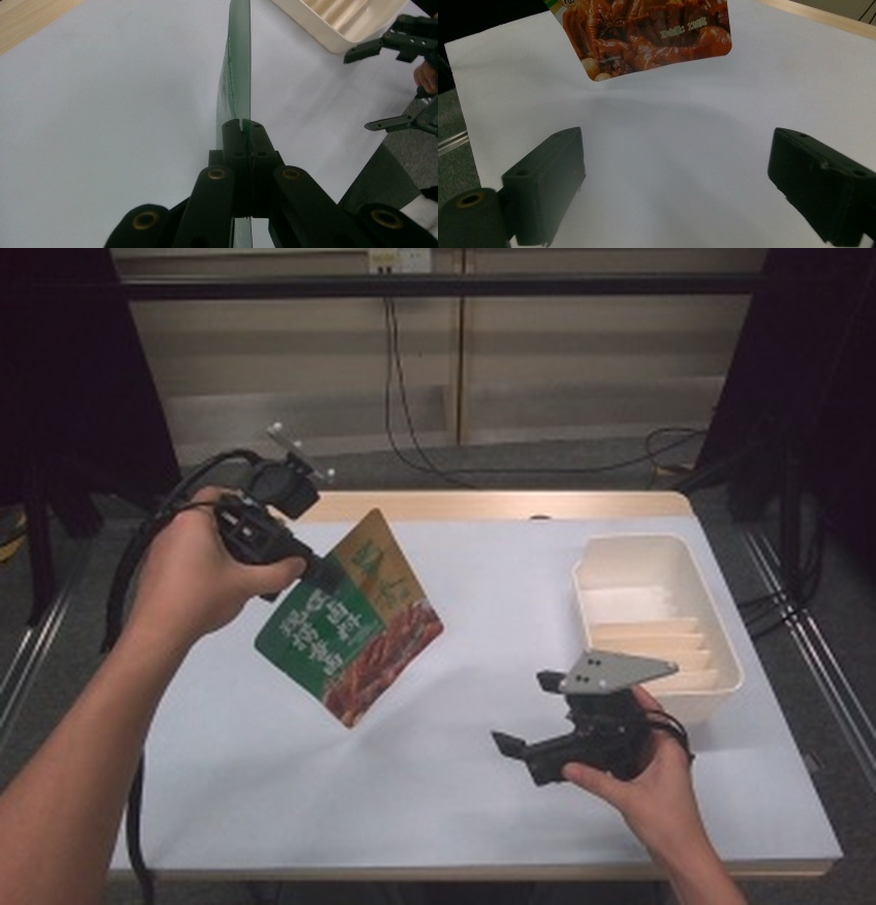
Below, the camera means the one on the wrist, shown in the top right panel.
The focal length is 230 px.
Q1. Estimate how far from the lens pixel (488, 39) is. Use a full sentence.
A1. The estimated depth of pixel (488, 39) from the camera is 39.0 cm.

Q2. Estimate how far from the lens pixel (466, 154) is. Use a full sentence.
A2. The estimated depth of pixel (466, 154) from the camera is 113.8 cm.

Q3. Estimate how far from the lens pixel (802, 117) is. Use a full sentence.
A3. The estimated depth of pixel (802, 117) from the camera is 23.1 cm.

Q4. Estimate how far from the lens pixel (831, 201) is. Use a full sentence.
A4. The estimated depth of pixel (831, 201) from the camera is 6.8 cm.

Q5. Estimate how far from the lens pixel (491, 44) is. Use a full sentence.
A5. The estimated depth of pixel (491, 44) from the camera is 37.8 cm.

